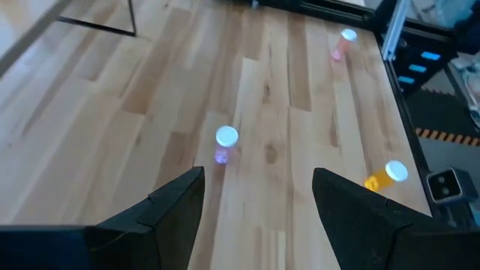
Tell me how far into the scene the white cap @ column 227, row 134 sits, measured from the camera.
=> The distance from the camera to the white cap @ column 227, row 134 is 0.302 m.
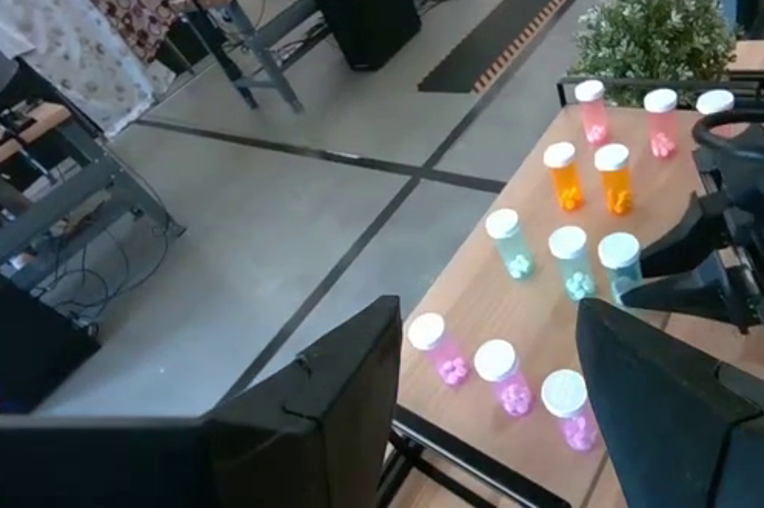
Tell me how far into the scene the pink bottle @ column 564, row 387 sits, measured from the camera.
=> The distance from the camera to the pink bottle @ column 564, row 387 is 0.283 m.
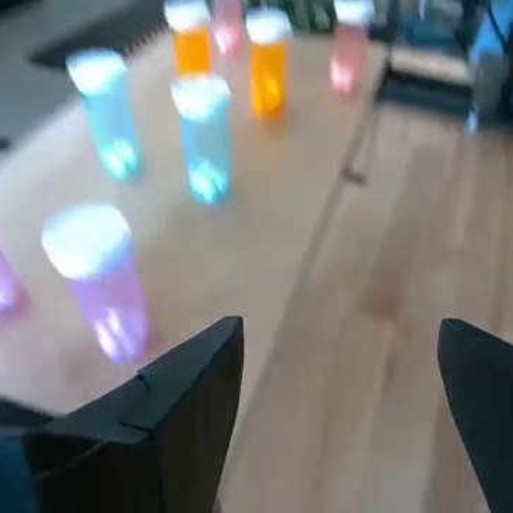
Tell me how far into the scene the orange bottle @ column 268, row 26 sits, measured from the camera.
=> The distance from the camera to the orange bottle @ column 268, row 26 is 0.294 m.
